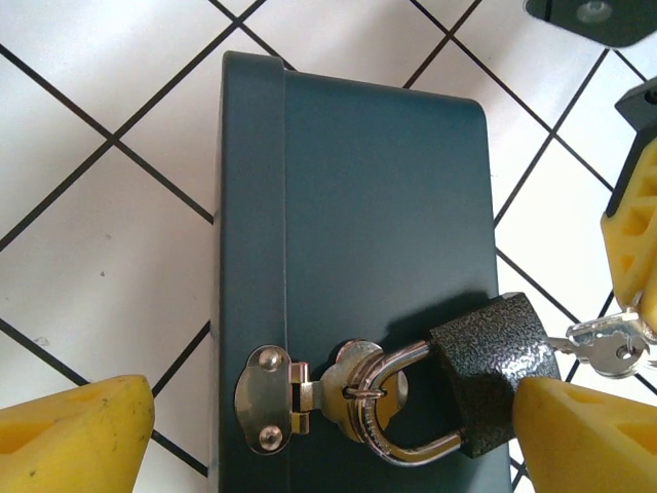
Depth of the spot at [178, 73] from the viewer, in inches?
8.8 inches

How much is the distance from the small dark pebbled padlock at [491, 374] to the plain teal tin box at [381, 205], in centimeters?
4.7 centimeters

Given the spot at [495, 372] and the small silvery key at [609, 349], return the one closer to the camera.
the spot at [495, 372]

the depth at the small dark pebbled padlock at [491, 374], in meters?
0.092 meters

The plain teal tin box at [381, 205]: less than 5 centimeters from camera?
nope

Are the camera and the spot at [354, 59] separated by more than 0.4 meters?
nope

